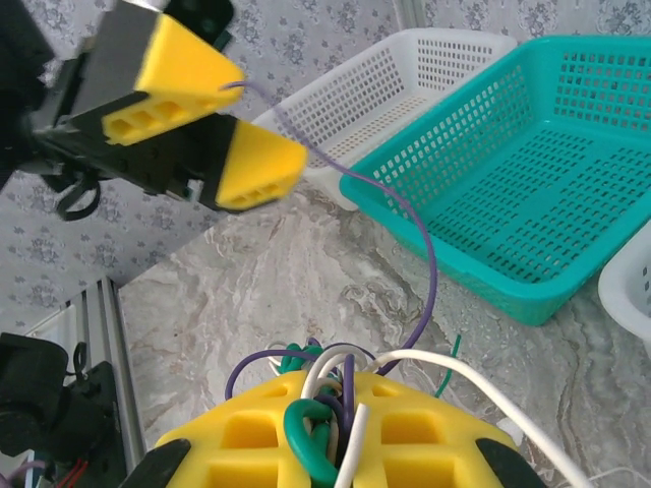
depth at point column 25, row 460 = 46.5 cm.
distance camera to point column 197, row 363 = 47.2 cm.
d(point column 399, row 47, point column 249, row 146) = 56.8 cm.
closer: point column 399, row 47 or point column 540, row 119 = Point column 540, row 119.
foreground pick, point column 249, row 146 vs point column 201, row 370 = Point column 249, row 146.
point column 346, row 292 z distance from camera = 46.6 cm.
